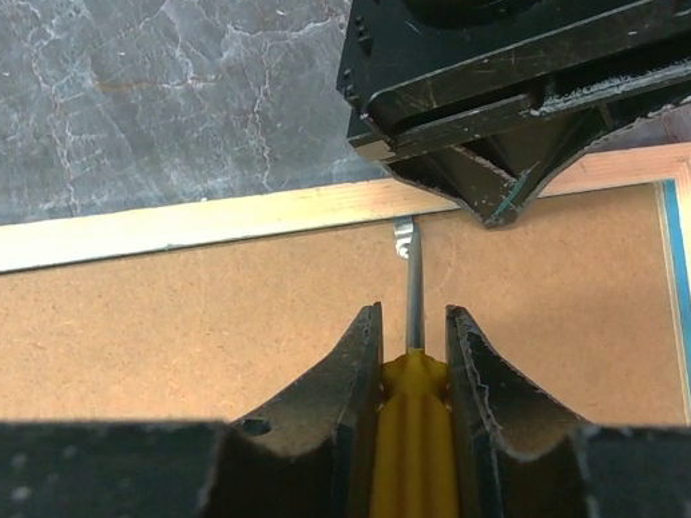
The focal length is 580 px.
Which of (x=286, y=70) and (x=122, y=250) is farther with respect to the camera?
(x=286, y=70)

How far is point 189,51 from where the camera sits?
226 mm

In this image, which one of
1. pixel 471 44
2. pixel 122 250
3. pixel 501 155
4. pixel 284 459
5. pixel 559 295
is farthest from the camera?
pixel 559 295

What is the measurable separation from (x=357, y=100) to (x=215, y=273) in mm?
103

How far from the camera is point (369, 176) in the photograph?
0.761 ft

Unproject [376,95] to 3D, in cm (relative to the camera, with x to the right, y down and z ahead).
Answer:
(0.7, -3.7, 13.2)

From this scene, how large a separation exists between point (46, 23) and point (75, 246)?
0.084 metres

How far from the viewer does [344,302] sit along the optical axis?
0.221m

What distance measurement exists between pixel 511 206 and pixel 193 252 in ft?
0.379

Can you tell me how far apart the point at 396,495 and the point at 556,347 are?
15.9 cm

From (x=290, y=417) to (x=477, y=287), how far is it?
0.158 meters

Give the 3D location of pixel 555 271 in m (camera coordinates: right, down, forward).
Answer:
(0.086, 0.005, 0.228)

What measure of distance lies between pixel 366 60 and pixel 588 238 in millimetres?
132

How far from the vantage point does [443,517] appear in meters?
0.086

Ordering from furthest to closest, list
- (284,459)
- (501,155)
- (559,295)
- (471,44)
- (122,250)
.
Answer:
(559,295)
(122,250)
(501,155)
(471,44)
(284,459)

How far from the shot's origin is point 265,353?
0.219 meters

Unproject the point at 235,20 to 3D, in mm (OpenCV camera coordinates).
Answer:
(-41, -91, 227)

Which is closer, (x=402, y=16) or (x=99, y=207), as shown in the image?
(x=402, y=16)

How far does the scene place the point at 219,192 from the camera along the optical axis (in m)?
0.227

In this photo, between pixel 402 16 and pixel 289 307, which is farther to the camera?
pixel 289 307

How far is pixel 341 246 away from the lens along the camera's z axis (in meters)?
0.221

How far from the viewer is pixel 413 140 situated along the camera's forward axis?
0.486 feet

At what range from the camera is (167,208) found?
20.7cm
